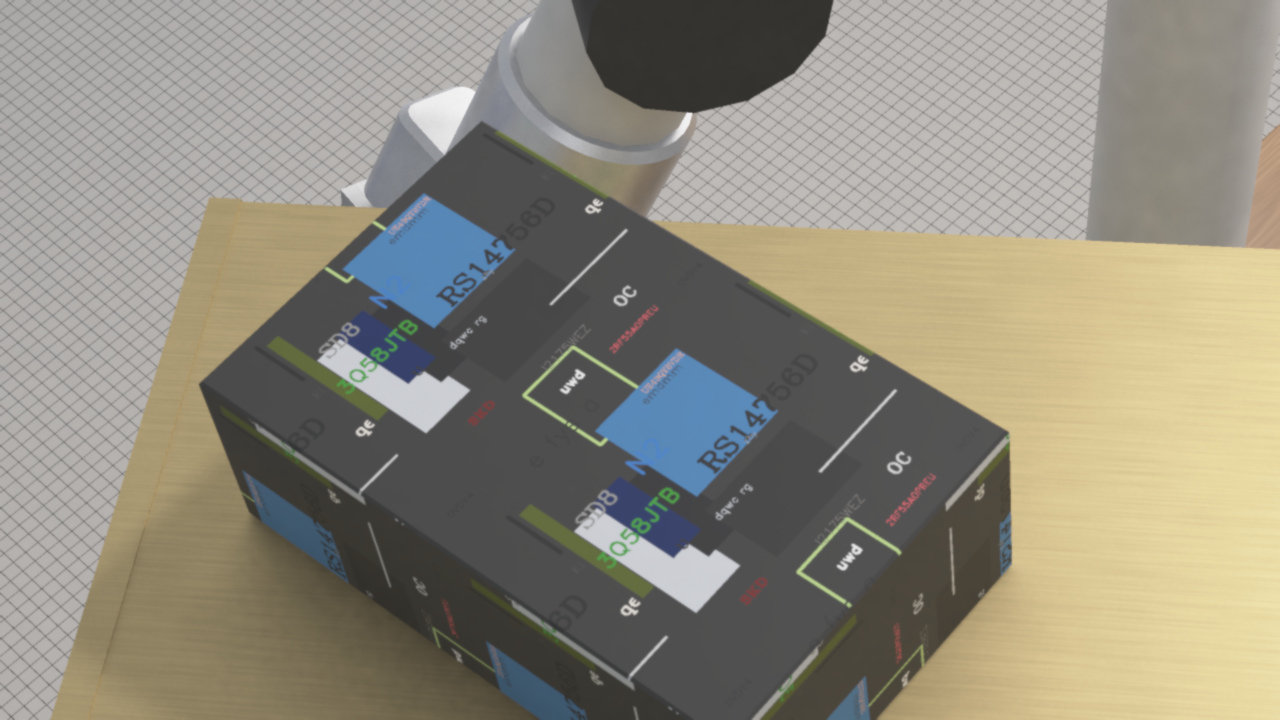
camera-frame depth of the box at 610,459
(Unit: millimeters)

Approximately 651 mm.

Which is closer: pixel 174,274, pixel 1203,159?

Going with pixel 1203,159.

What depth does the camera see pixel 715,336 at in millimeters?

668 mm or so.

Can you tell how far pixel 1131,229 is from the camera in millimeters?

Estimated at 1095 mm.

